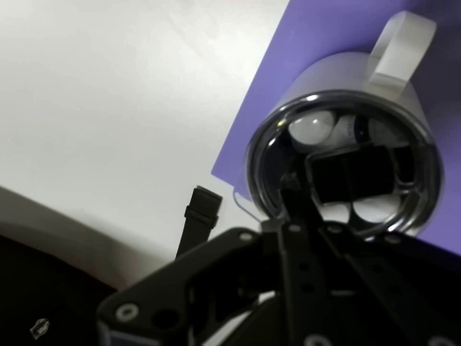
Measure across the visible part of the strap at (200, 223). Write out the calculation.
Real size ≈ 2.8 cm
Edges: (185, 220), (213, 227)
Apparent size = √((213 - 185)² + (227 - 220)²) = 29 px
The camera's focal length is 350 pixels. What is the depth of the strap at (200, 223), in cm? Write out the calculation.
Distance from the camera = focal length · real size / apparent size = 350 · 2.8 / 29 = 33.8 cm
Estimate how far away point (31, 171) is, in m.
0.385
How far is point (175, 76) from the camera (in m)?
0.275
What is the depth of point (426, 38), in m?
0.142
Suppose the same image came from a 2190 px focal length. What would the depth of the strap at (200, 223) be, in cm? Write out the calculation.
Distance from the camera = focal length · real size / apparent size = 2190 · 2.8 / 29 = 211.4 cm
